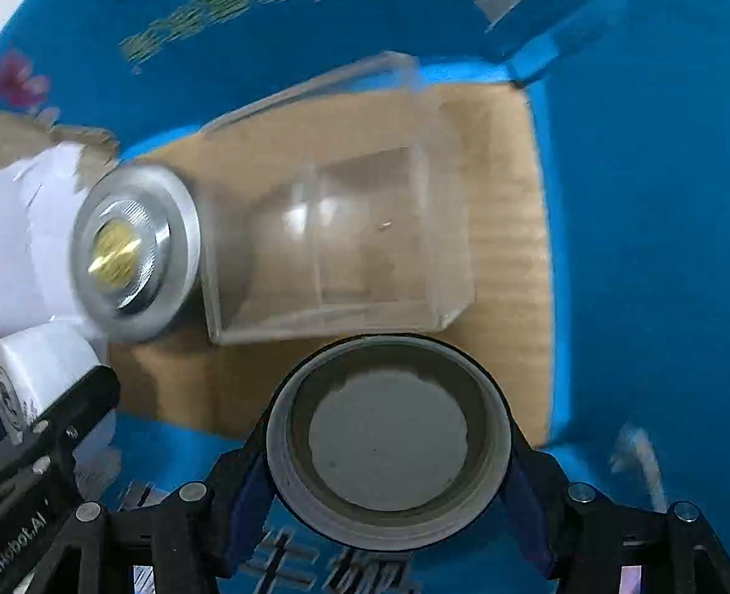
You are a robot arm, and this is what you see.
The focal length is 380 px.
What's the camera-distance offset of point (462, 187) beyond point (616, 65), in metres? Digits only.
0.057
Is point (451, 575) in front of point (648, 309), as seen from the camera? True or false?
false
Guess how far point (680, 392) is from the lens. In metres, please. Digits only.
0.071
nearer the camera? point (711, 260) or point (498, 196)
point (711, 260)
